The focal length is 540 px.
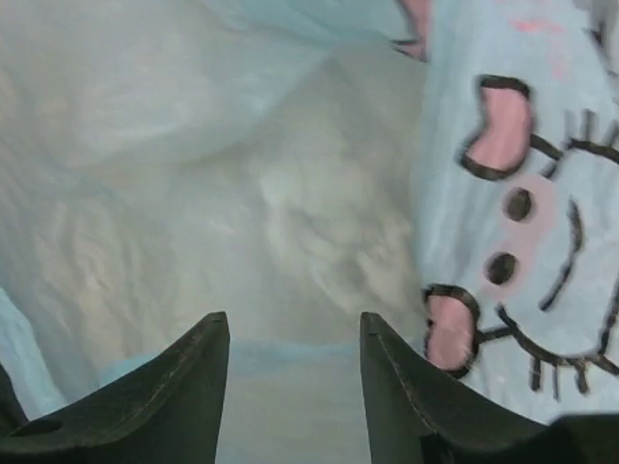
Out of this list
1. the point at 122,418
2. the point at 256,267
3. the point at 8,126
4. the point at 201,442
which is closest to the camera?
the point at 122,418

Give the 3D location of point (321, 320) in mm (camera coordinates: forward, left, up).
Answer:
(329, -7, -55)

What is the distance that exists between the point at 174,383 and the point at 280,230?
0.728ft

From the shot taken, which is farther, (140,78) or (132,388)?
(140,78)

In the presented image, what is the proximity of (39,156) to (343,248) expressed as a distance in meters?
0.17

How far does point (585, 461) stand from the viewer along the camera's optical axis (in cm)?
3.3

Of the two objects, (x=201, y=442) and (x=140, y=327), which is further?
(x=140, y=327)

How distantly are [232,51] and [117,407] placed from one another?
0.805ft

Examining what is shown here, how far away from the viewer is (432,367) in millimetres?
101

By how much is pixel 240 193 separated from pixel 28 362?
0.487 feet

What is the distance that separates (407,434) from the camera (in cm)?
7.7

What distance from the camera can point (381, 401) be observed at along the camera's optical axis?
0.11 m

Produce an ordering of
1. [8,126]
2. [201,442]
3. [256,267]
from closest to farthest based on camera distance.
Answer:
1. [201,442]
2. [8,126]
3. [256,267]

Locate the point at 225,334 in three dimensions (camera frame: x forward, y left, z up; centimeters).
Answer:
(14.6, 2.3, -2.8)

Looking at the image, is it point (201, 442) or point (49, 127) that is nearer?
point (201, 442)

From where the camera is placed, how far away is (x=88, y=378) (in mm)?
298

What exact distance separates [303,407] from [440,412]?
269mm

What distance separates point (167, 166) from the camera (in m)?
0.29

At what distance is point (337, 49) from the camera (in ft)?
1.01

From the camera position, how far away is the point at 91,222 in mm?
286

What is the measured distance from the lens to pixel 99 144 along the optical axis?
0.927ft

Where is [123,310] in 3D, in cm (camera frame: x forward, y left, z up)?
(29.7, 10.3, -4.3)

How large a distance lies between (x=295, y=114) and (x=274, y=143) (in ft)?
0.07
